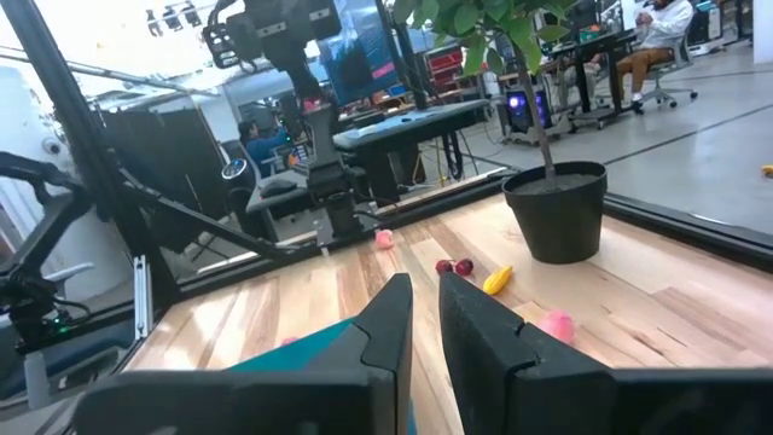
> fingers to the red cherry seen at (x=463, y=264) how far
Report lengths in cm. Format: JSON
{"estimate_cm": 42.2}
